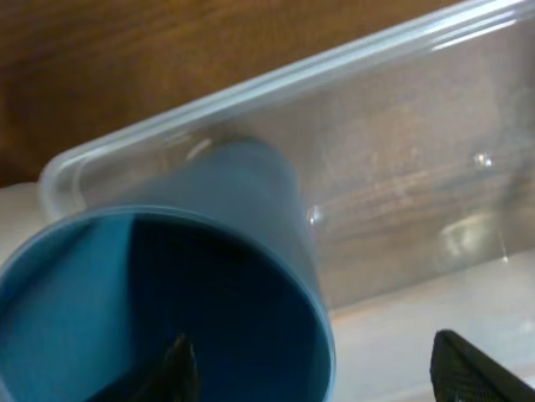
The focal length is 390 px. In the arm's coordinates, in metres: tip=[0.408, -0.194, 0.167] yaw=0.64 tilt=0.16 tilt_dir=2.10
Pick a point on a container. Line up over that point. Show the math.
Container: at (485, 148)
Spot straight below the gripper: (313, 189)
Offset right in the picture: about 0.116 m
Offset up in the picture: about 0.030 m
Picture right, in the arm's axes = (cos(yaw), sin(yaw)) = (cos(0.64), sin(0.64)) = (0.802, 0.597)
Picture up, in the arm's axes = (-sin(yaw), cos(yaw)) = (-0.597, 0.802)
Move = offset right * picture right + offset up * picture up = 0.116 * (0.802, 0.597) + 0.030 * (-0.597, 0.802) = (0.075, 0.093) m
Goal = tip + move = (0.408, -0.194) + (0.075, 0.093) = (0.483, -0.101) m
Distance to move = sqrt(0.075^2 + 0.093^2) = 0.119 m
Lined up already (within 0.02 m)? 0.119 >= 0.02, so no
